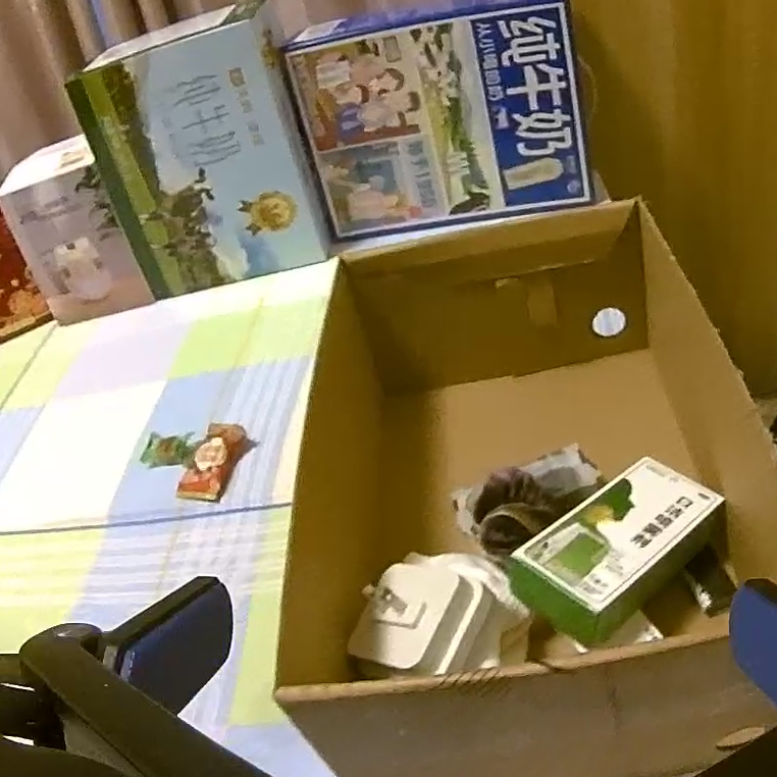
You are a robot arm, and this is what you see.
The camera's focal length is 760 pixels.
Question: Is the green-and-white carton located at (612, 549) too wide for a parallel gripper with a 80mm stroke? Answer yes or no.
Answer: No

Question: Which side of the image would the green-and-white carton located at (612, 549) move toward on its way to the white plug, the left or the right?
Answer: Left

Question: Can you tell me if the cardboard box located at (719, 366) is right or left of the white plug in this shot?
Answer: Right

